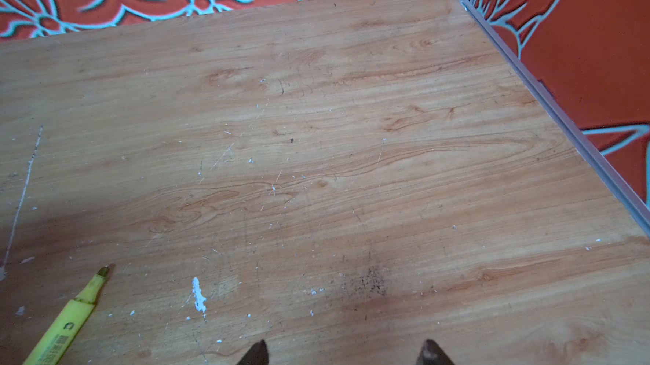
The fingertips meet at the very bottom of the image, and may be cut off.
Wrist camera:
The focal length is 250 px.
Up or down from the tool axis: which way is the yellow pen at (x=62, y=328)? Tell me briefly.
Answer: Go down.
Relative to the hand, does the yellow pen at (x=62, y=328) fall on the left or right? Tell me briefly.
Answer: Easy: left.
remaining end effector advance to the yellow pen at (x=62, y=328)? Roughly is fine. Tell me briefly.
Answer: It's 62 millimetres.
